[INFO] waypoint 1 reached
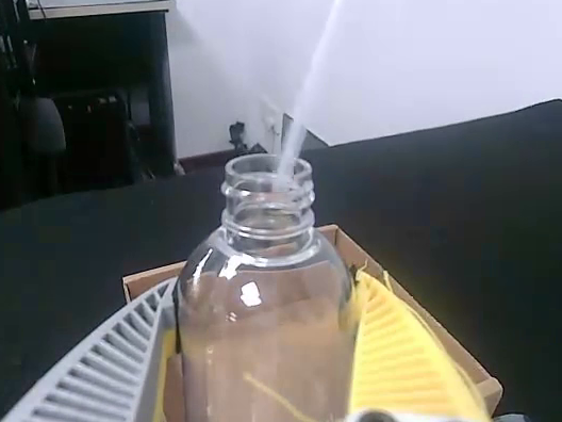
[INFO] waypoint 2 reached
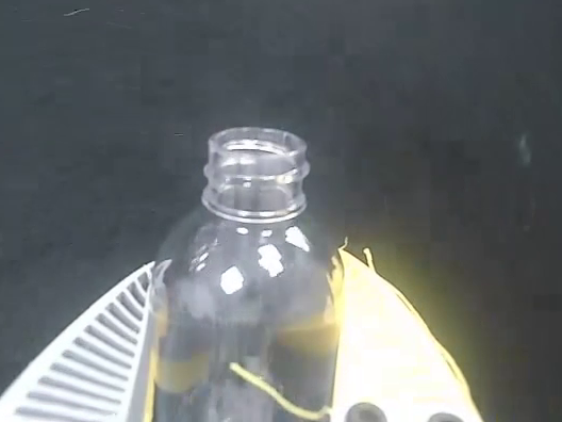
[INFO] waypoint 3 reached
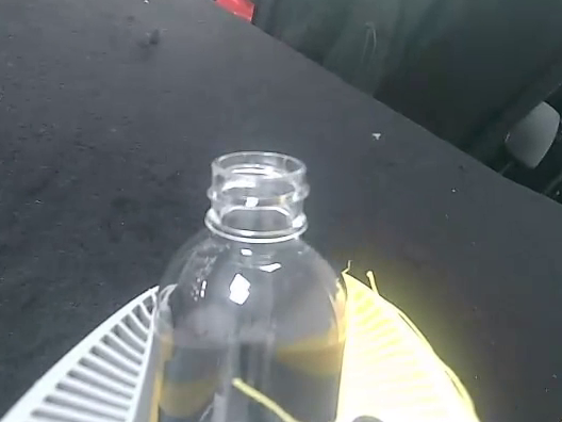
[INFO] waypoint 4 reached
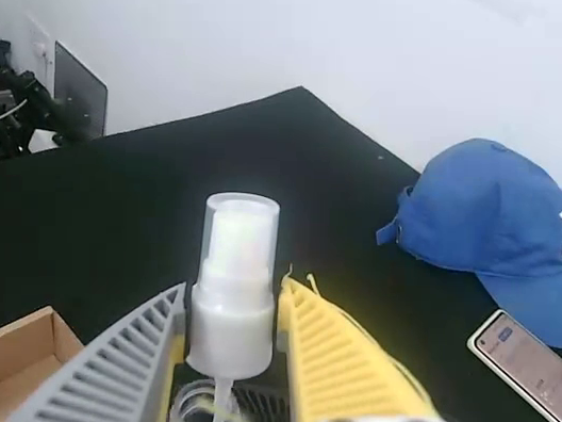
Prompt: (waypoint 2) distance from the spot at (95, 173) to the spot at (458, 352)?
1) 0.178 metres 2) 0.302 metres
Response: 1

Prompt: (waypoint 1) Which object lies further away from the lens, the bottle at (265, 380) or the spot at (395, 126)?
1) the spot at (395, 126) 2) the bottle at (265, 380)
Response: 1

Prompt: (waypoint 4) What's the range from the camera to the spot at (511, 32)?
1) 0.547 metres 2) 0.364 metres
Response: 1

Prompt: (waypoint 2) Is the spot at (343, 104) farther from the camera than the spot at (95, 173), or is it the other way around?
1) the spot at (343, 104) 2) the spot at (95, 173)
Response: 1

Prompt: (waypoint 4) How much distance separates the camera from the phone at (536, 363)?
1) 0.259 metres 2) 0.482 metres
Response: 2

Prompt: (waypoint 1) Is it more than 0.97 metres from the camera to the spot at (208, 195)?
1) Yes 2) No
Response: 2

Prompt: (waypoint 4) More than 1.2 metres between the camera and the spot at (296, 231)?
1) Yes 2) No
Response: 2

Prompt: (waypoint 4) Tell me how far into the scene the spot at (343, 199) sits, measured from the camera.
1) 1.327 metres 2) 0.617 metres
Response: 2

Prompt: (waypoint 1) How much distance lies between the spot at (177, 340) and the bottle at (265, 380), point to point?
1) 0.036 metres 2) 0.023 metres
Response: 2

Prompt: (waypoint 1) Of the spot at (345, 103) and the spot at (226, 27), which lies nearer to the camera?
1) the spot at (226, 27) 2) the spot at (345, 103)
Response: 2

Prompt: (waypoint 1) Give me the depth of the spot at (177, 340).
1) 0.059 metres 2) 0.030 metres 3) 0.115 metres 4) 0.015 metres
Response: 3

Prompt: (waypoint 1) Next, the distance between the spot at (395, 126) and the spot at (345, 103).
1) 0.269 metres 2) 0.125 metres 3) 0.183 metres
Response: 3

